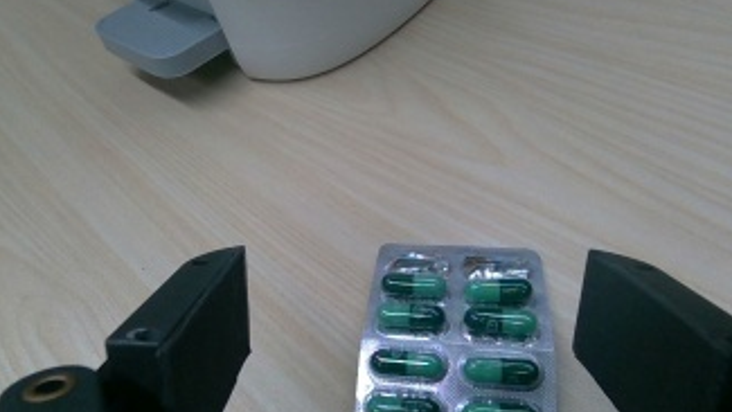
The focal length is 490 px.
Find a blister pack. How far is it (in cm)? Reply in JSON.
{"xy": [456, 390], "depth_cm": 13.7}
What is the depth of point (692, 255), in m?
0.161
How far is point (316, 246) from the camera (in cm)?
18.3
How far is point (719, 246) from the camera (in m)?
0.162
